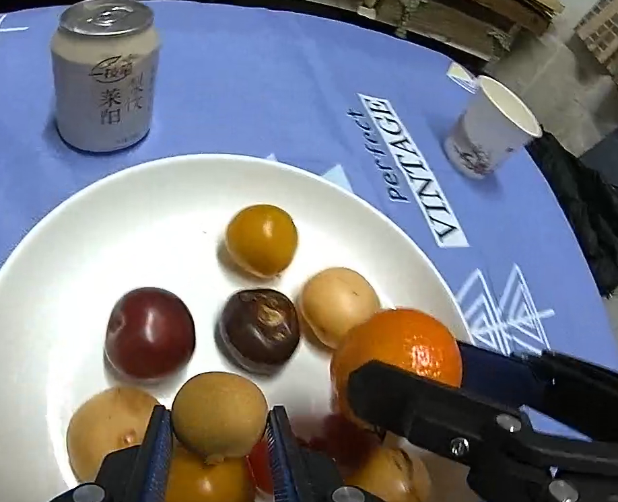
Camera distance of the spot at pixel [549, 130]? Tell me briefly.
I'd estimate 139.3 centimeters.
Camera-to-spot at pixel [545, 297] range? Tell me briefly.
It's about 34.3 centimeters away.
Camera distance of the spot at pixel [342, 262]? Tell me briefly.
24.7 centimeters, roughly.
